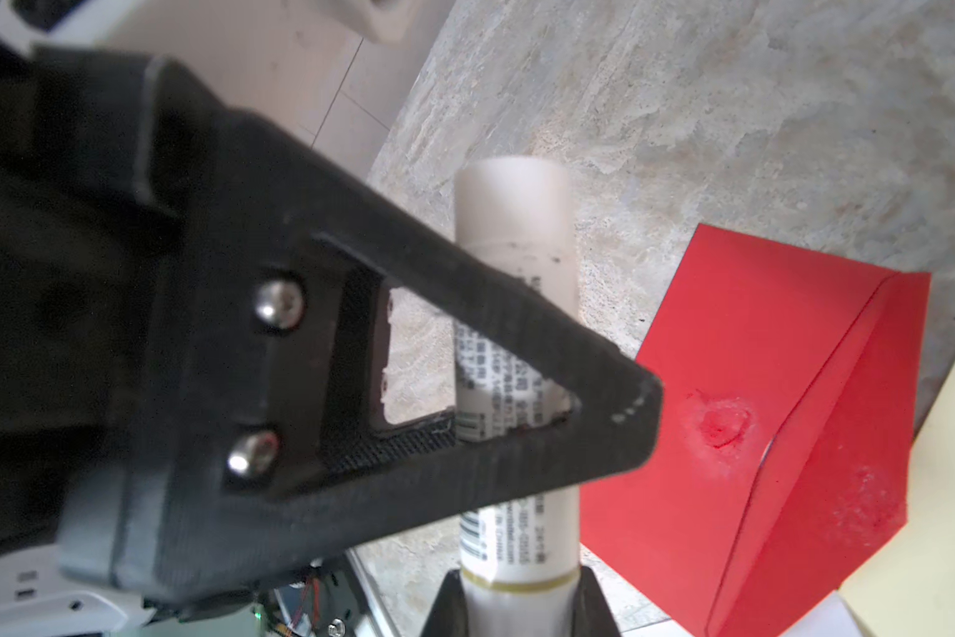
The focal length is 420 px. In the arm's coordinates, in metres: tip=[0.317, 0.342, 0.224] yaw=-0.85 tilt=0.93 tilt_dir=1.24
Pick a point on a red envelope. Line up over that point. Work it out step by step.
Red envelope: at (767, 494)
Where the gripper would land: (686, 527)
Error right in the image ~ 0.046 m
Error up in the image ~ 0.017 m
Image right, in the arm's axes = (cos(yaw), sin(yaw)) = (cos(-0.85), sin(-0.85)) = (0.660, -0.751)
Image up, in the arm's axes = (-sin(yaw), cos(yaw)) = (0.751, 0.660)
Move = error right * image right + error up * image up = 0.046 * (0.660, -0.751) + 0.017 * (0.751, 0.660) = (0.043, -0.023) m
Goal = tip + move = (0.317, 0.342) + (0.043, -0.023) = (0.360, 0.319) m
Distance to move = sqrt(0.043**2 + (-0.023)**2) = 0.049 m
Lined up already (within 0.02 m)? 0.049 >= 0.02, so no
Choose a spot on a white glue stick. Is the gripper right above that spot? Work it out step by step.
White glue stick: at (513, 208)
Where the gripper would land: (686, 527)
Error right in the image ~ 0.023 m, after correcting for the viewing angle (in raw pixels, the point is left of the landing spot)
Error up in the image ~ 0.066 m
Image right, in the arm's axes = (cos(yaw), sin(yaw)) = (cos(-0.85), sin(-0.85)) = (0.660, -0.751)
Image up, in the arm's axes = (-sin(yaw), cos(yaw)) = (0.751, 0.660)
Move = error right * image right + error up * image up = 0.023 * (0.660, -0.751) + 0.066 * (0.751, 0.660) = (0.065, 0.026) m
Goal = tip + move = (0.317, 0.342) + (0.065, 0.026) = (0.382, 0.368) m
Distance to move = sqrt(0.065**2 + 0.026**2) = 0.070 m
Lined up (within 0.02 m)? 0.070 >= 0.02, so no
